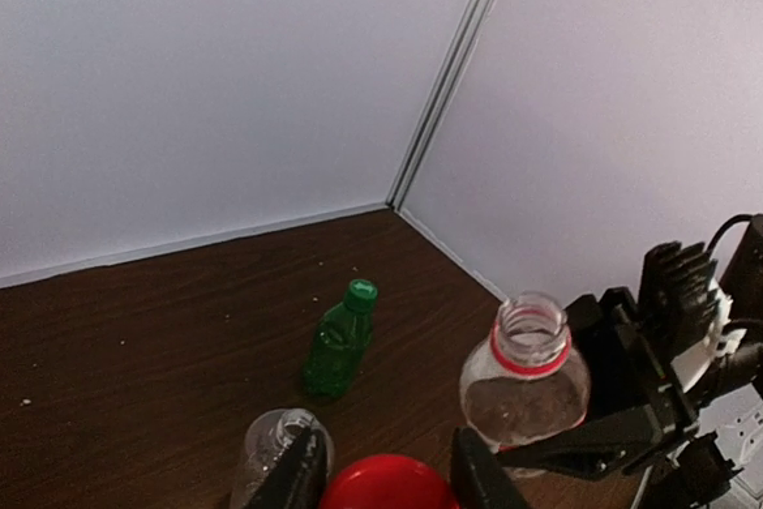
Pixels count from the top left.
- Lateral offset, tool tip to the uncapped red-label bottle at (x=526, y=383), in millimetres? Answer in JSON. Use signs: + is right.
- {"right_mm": 54}
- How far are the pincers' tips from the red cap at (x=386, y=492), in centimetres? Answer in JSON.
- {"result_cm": 1.3}
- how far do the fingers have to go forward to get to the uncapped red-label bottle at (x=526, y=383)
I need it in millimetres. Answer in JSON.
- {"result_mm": 55}
